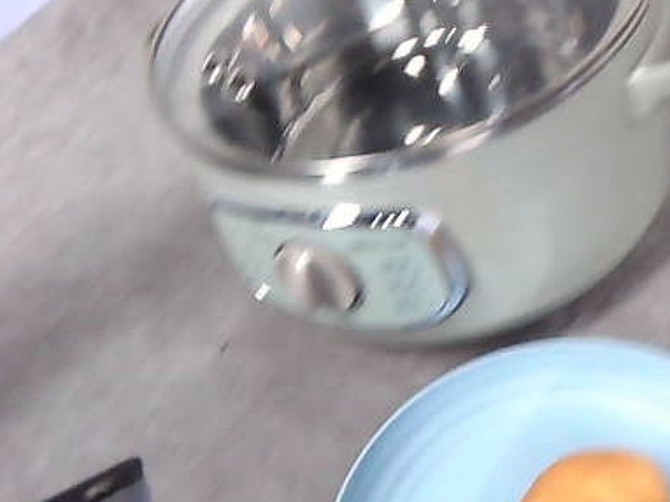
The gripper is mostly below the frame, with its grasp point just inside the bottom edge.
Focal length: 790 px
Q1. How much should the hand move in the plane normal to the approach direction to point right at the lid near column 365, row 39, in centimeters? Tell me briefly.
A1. Move the gripper 3.3cm to the left and 6.3cm up.

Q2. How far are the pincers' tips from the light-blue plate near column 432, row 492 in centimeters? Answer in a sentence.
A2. The fingertips are 23.0cm from the light-blue plate near column 432, row 492.

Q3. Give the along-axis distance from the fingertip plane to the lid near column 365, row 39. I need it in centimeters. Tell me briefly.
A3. Roughly 34.1cm ahead of the tips.

